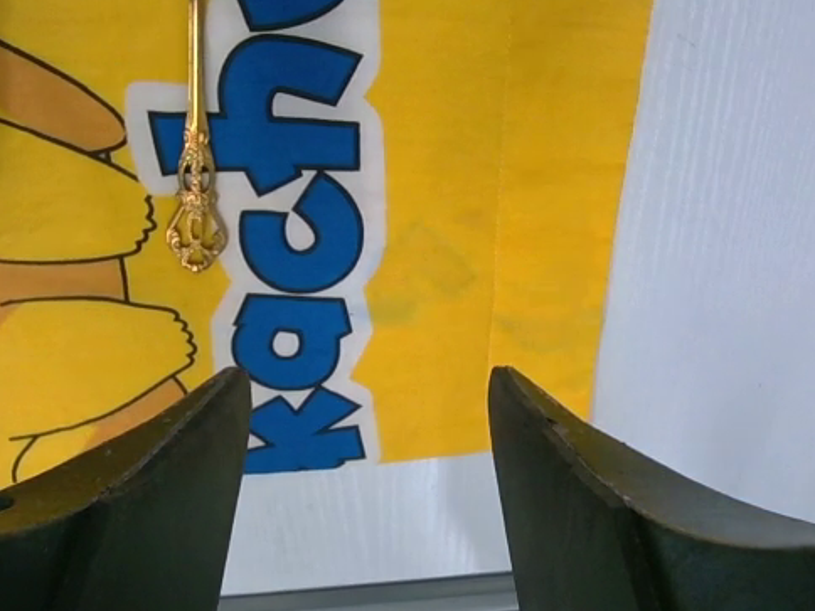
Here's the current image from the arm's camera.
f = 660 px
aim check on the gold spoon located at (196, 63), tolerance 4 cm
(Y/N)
N
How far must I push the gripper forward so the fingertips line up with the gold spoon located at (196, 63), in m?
0.102 m
